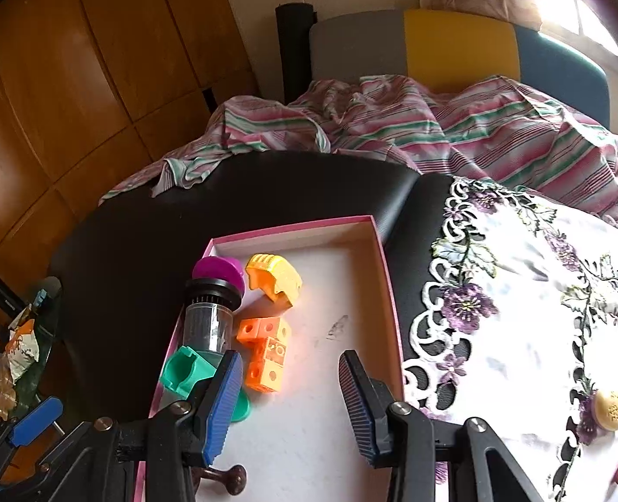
In terms of distance from the camera, does the point at (235, 80) exceed the point at (158, 315)?
Answer: yes
please estimate depth for the point at (436, 193)
Tell me briefly.
Answer: Depth: 34.3 cm.
Which of the point at (359, 391) or the point at (365, 270) is the shorter distance from the camera? Tell me briefly.
Answer: The point at (359, 391) is closer to the camera.
